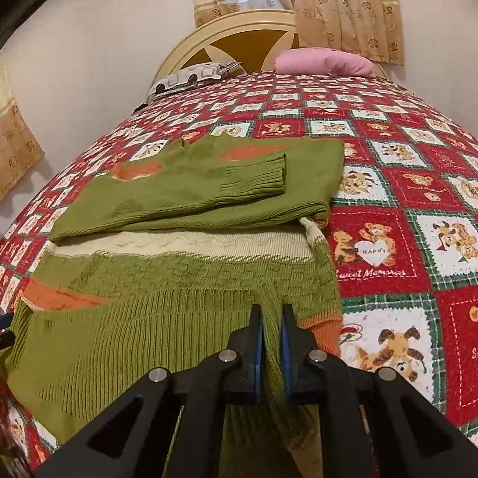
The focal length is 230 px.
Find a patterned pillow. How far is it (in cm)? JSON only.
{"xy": [198, 75], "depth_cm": 93.7}
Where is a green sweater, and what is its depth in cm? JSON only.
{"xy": [126, 299], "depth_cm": 13.4}
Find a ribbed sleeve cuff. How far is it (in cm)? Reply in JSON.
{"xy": [259, 179], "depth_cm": 18.1}
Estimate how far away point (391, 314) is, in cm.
10.8
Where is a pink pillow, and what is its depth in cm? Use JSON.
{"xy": [300, 60], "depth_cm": 75.7}
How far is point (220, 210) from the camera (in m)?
0.17
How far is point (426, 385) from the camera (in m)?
0.08
